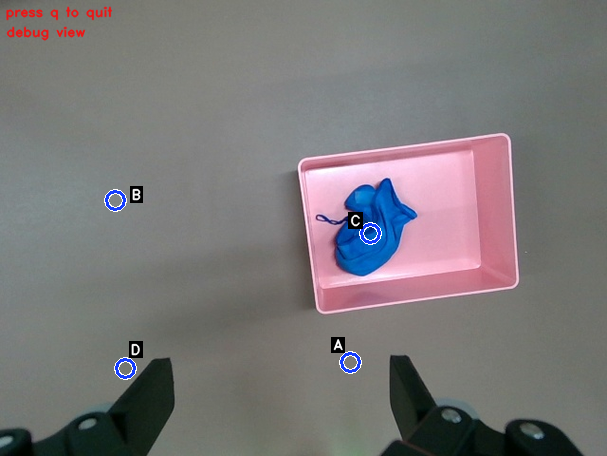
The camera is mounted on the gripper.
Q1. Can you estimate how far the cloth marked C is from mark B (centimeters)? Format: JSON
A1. {"answer_cm": 45.4}

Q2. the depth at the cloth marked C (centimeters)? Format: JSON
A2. {"answer_cm": 63.0}

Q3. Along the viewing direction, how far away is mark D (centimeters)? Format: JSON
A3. {"answer_cm": 69.4}

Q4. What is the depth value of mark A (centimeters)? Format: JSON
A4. {"answer_cm": 69.7}

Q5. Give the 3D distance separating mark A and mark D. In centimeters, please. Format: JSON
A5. {"answer_cm": 42.8}

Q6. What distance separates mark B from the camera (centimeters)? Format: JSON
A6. {"answer_cm": 64.9}

